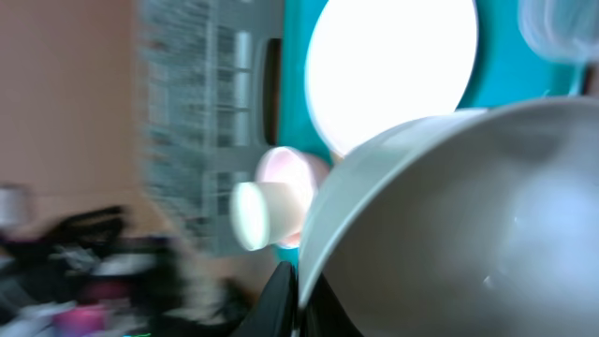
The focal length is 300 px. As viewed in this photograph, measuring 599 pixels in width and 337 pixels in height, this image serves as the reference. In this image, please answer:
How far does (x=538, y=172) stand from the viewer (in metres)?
0.108

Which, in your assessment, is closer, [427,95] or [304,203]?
[427,95]

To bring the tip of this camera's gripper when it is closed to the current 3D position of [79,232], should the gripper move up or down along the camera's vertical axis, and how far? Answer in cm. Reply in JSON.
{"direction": "down", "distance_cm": 3.2}

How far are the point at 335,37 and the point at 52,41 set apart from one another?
791mm

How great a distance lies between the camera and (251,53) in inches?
16.39

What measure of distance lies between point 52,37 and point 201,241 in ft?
2.268

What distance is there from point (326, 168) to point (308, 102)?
0.092 m

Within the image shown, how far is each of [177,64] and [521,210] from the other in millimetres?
734

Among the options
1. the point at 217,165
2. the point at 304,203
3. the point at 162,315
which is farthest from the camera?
the point at 162,315

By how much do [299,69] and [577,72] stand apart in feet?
0.925

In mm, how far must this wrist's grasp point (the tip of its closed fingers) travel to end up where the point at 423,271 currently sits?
65

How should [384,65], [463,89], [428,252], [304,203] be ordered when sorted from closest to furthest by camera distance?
[428,252] < [463,89] < [384,65] < [304,203]

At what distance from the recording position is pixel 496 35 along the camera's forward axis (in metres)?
0.215

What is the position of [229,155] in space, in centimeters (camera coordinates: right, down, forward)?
(-9.3, -1.6, 42.1)

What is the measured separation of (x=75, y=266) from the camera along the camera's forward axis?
300 millimetres

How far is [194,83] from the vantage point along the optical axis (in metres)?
0.652

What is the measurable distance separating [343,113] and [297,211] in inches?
4.70

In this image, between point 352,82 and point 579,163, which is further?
point 352,82

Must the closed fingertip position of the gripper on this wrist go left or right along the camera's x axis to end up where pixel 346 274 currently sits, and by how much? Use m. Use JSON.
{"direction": "right", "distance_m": 0.020}

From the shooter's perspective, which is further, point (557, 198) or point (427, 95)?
point (427, 95)

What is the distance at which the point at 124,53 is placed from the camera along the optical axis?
0.828 metres

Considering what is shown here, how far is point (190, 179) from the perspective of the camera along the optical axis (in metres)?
0.674

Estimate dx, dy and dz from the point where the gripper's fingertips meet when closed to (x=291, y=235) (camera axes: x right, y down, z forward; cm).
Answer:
(-0.6, 4.4, 25.7)

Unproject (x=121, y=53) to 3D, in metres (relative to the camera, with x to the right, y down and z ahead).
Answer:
(-0.481, -0.311, 0.824)

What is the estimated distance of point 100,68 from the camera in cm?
80.3

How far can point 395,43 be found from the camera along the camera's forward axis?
277 mm

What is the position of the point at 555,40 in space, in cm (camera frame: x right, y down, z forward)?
(16.0, -7.8, 18.6)
